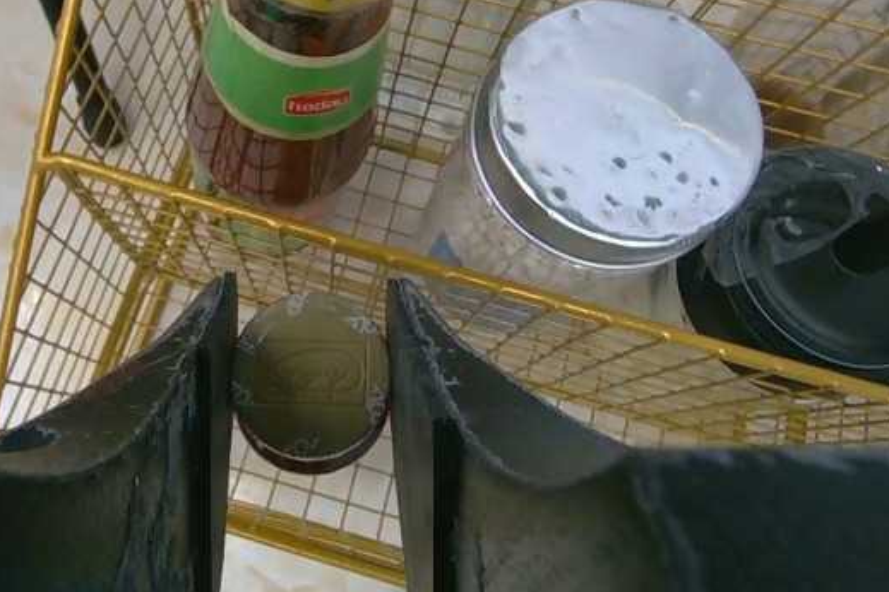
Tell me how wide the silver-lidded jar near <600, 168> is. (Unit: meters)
Somewhere near 0.054 m.
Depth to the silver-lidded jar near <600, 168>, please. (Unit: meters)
It's roughly 0.146 m from the lens.
